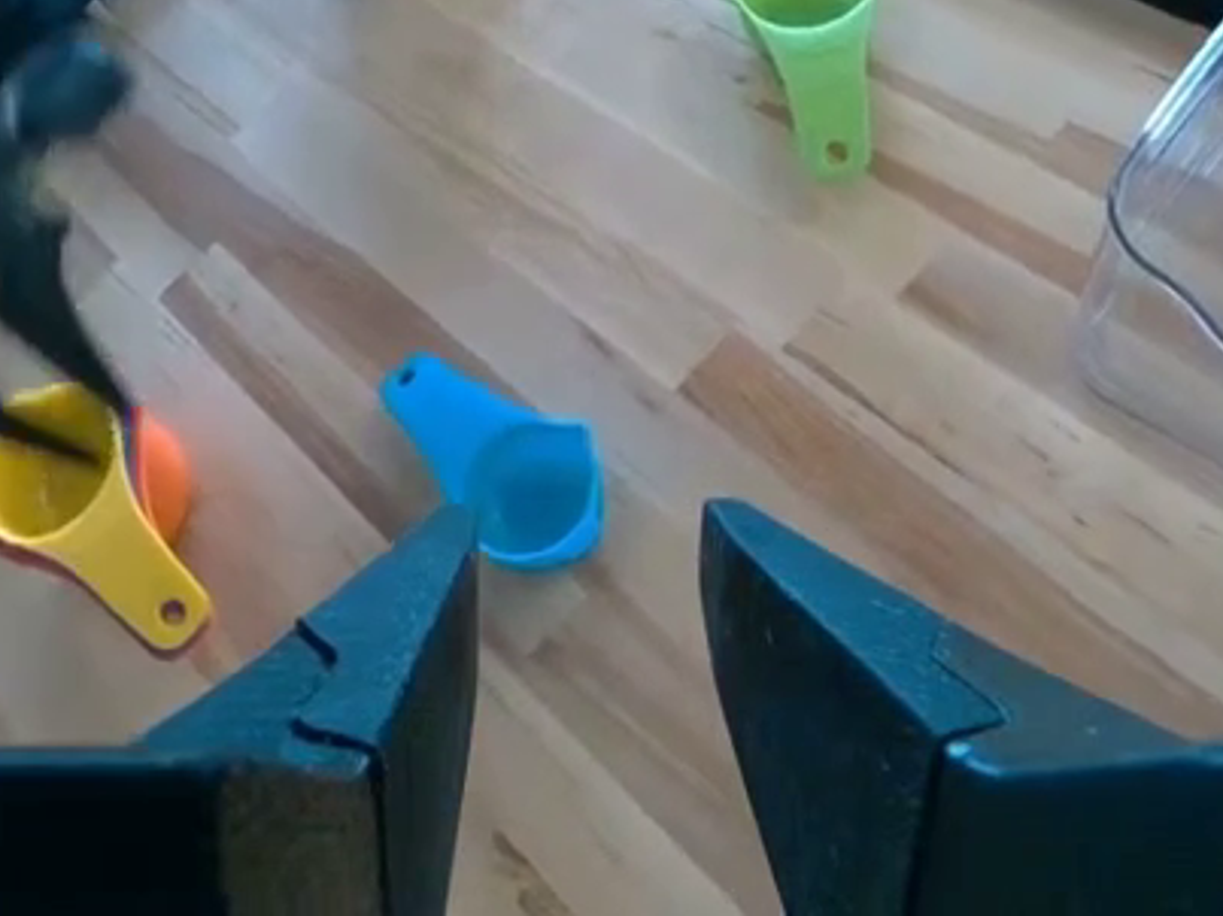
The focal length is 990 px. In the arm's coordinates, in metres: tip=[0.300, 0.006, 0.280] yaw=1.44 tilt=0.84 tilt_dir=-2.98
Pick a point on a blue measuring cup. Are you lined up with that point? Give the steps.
Blue measuring cup: at (511, 459)
Spot straight below the gripper: (776, 743)
Gap right in the picture ~ -0.094 m
Gap up in the picture ~ 0.111 m
Picture right, in the arm's axes = (cos(yaw), sin(yaw)) = (cos(1.44), sin(1.44)) = (0.130, 0.991)
Picture up, in the arm's axes = (-sin(yaw), cos(yaw)) = (-0.991, 0.130)
Move = gap right * picture right + gap up * picture up = -0.094 * (0.130, 0.991) + 0.111 * (-0.991, 0.130) = (-0.122, -0.079) m
Goal = tip + move = (0.300, 0.006) + (-0.122, -0.079) = (0.178, -0.073) m
Length of the move = sqrt((-0.122)**2 + (-0.079)**2) = 0.145 m
Lined up (within 0.02 m)? 0.145 >= 0.02, so no
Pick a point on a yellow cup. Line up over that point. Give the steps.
Yellow cup: at (68, 520)
Spot straight below the gripper: (776, 743)
Gap right in the picture ~ -0.288 m
Gap up in the picture ~ 0.092 m
Picture right, in the arm's axes = (cos(yaw), sin(yaw)) = (cos(1.44), sin(1.44)) = (0.130, 0.991)
Picture up, in the arm's axes = (-sin(yaw), cos(yaw)) = (-0.991, 0.130)
Move = gap right * picture right + gap up * picture up = -0.288 * (0.130, 0.991) + 0.092 * (-0.991, 0.130) = (-0.129, -0.273) m
Goal = tip + move = (0.300, 0.006) + (-0.129, -0.273) = (0.171, -0.267) m
Length of the move = sqrt((-0.129)**2 + (-0.273)**2) = 0.302 m
Lined up to begin with (within 0.02 m)? 0.302 >= 0.02, so no
